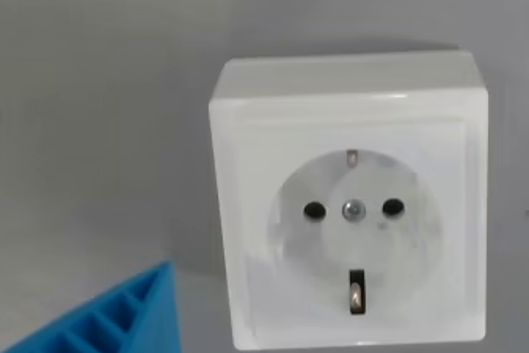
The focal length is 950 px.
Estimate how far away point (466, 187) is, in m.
0.21
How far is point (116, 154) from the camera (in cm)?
25.6
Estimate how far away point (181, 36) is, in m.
0.24
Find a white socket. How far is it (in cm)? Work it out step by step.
Position in the image: (352, 156)
Opposite edges: (347, 57), (358, 344)
Span in the image = sqrt((358 - 347)^2 + (344 - 57)^2) = 287 px
True span: about 7.1 cm
Depth = focal length * true span / span in the image = 950 * 7.1 / 287 = 23.5 cm
